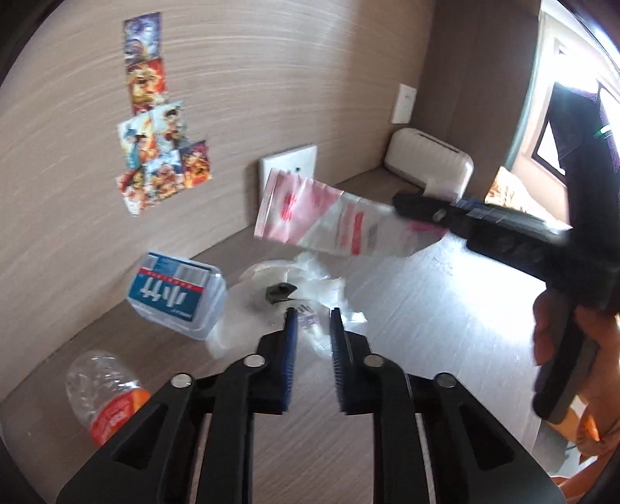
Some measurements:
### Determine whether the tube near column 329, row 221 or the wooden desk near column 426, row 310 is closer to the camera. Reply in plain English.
The tube, I think.

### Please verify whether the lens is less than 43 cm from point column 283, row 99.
yes

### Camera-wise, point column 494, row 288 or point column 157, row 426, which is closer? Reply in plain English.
Going with point column 157, row 426.

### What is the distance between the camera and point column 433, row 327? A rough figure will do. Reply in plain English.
Estimated at 21 cm.

